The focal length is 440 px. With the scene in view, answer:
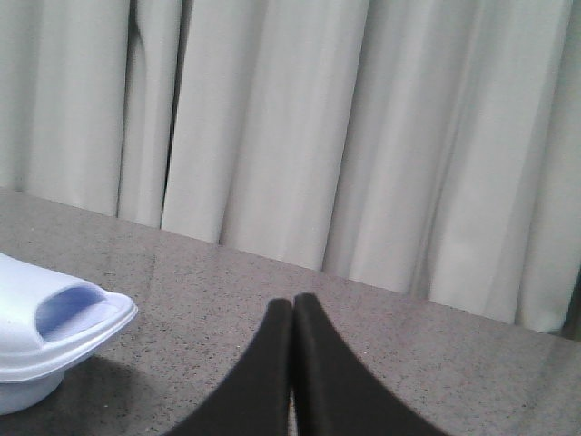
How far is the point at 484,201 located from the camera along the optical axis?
0.640 metres

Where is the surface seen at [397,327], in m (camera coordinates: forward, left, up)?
(0.562, -0.130, -0.150)

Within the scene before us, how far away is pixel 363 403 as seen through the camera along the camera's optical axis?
0.068 m

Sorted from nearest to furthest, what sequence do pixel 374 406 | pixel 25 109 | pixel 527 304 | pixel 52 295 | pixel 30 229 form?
1. pixel 374 406
2. pixel 52 295
3. pixel 30 229
4. pixel 527 304
5. pixel 25 109

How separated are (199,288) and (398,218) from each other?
30.8cm

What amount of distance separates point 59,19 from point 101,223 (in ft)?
1.060

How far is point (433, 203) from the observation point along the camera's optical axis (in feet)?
2.232

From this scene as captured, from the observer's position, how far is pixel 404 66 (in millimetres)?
619

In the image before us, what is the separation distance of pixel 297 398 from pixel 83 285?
0.877 feet

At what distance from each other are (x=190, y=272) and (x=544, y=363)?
0.461m

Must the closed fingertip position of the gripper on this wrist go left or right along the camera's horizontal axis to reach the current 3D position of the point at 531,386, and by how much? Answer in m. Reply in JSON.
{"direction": "right", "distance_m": 0.263}

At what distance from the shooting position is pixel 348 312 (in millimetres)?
574

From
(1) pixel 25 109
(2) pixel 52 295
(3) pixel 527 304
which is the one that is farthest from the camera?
(1) pixel 25 109

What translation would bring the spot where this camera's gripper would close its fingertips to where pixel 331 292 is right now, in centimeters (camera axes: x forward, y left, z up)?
(50.6, -5.2, -8.5)

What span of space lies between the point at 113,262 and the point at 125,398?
24.8 centimetres

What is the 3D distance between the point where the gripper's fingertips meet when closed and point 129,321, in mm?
217

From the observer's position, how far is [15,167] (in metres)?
0.740

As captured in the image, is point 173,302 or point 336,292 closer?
point 173,302

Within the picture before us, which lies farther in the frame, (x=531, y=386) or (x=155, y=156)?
(x=155, y=156)

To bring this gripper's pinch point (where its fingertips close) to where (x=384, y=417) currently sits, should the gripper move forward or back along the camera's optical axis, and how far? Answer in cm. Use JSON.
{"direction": "back", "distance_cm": 5.3}

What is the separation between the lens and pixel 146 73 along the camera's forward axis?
670 mm

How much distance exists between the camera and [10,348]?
0.841 feet

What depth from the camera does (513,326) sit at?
652mm

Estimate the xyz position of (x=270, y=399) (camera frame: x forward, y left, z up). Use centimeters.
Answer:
(7.0, 0.4, -3.0)

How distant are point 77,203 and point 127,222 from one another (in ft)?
0.309

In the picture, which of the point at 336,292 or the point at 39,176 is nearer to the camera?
the point at 336,292

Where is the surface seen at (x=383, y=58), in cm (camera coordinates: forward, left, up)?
(63.5, -12.7, 21.3)
